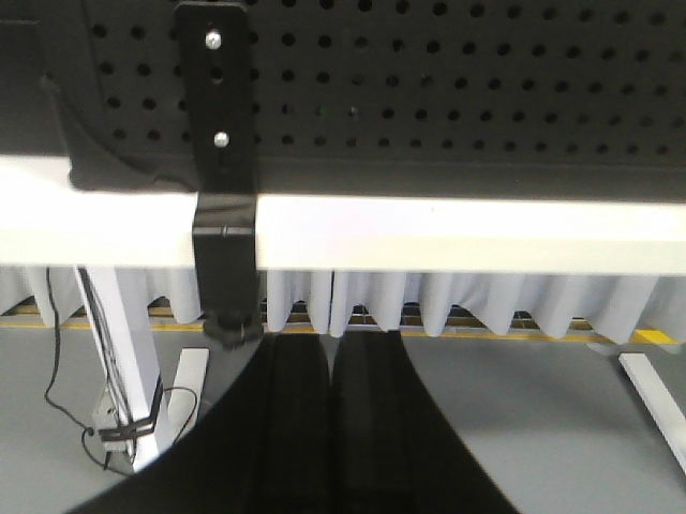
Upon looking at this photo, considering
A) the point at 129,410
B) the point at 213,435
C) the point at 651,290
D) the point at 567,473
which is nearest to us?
the point at 213,435

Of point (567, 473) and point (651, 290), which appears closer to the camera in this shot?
point (567, 473)

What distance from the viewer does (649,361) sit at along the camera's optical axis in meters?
1.292

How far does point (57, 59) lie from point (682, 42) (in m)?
0.290

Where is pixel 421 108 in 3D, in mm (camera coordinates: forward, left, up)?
(262, -45, 62)

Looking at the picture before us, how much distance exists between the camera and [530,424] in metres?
1.169

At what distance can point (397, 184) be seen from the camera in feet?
0.942

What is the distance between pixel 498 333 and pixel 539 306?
127mm

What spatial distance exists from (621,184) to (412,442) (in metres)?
0.268

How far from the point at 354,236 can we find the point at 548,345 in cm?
124.6

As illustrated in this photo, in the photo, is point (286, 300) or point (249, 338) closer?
point (249, 338)

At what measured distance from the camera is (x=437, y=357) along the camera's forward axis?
4.292 ft

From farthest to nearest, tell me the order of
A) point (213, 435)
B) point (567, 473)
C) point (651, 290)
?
point (651, 290)
point (567, 473)
point (213, 435)

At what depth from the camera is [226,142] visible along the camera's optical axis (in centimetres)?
26.2

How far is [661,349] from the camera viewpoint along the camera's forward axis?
4.537 ft

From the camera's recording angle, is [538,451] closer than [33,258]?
No

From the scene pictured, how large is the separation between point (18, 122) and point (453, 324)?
121.8cm

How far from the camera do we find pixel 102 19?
232 millimetres

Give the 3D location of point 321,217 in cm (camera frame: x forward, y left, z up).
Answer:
(27.9, 0.6, 0.8)

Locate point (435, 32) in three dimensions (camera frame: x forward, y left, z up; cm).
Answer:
(24.2, -4.7, 9.2)

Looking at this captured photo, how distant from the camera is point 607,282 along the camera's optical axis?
1.277 metres

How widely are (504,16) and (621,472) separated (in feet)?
3.792

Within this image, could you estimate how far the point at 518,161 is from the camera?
0.282 meters
